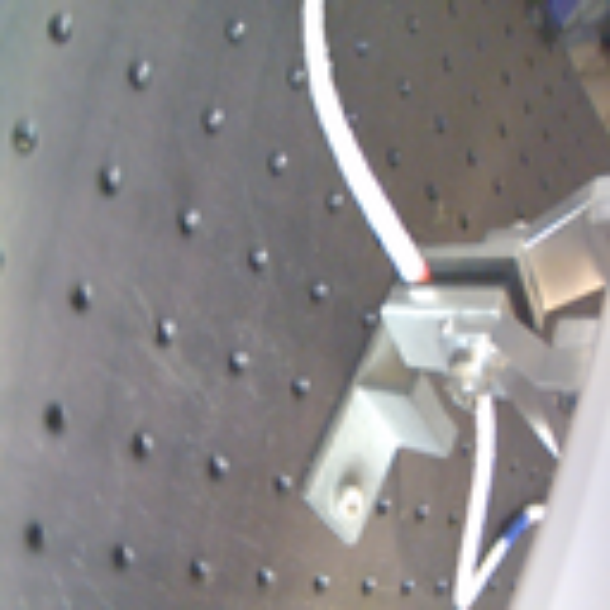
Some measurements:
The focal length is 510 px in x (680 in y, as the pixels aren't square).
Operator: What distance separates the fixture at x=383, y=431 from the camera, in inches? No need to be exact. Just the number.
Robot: 7
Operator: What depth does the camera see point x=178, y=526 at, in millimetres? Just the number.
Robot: 144
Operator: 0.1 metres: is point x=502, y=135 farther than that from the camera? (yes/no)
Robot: yes
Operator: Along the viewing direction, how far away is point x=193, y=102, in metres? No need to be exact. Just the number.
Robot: 0.15
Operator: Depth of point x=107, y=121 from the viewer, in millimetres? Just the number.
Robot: 133
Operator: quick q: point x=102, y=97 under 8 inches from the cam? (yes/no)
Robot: yes
